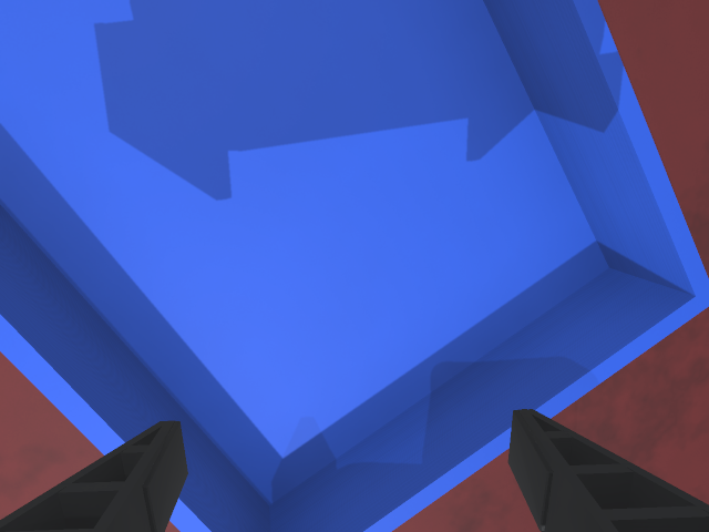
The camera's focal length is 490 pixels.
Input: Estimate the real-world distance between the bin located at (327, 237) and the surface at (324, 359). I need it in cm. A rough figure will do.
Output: about 6 centimetres
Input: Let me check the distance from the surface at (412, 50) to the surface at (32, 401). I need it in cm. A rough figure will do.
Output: about 21 centimetres
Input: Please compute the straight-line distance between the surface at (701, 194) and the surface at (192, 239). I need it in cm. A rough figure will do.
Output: about 24 centimetres
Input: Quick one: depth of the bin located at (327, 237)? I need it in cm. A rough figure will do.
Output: about 21 centimetres
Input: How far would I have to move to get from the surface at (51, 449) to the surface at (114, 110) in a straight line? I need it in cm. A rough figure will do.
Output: about 14 centimetres
